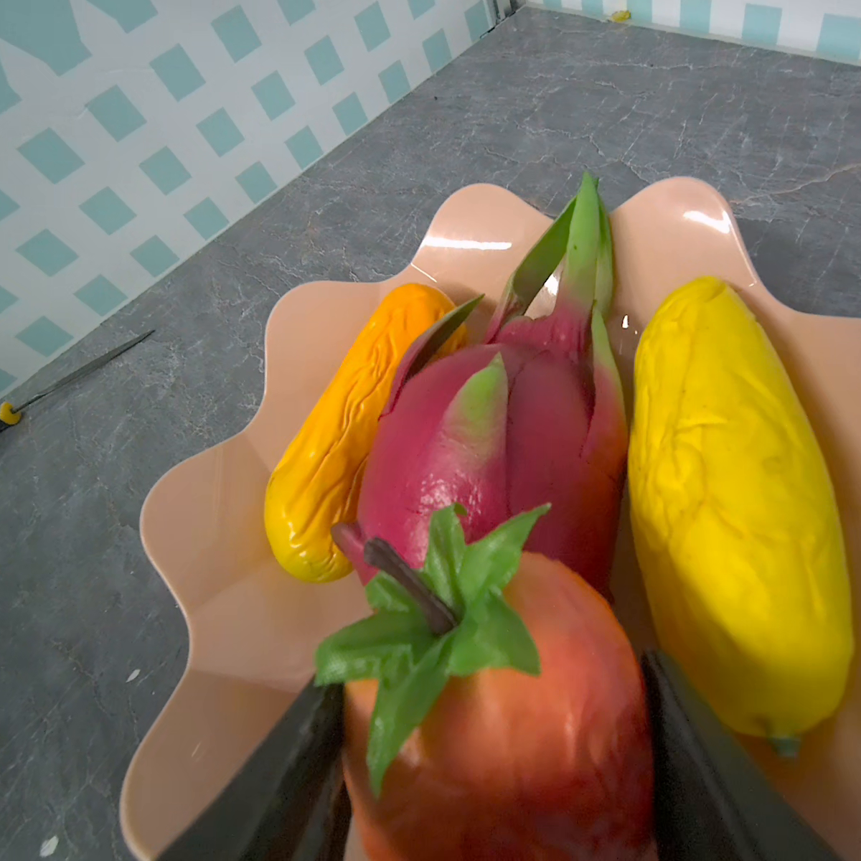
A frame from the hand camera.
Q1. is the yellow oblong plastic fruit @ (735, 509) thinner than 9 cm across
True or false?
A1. true

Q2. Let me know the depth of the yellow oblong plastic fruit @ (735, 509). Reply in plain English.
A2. Around 11.2 cm.

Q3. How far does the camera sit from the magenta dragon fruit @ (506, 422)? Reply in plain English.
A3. Its depth is about 13.2 cm.

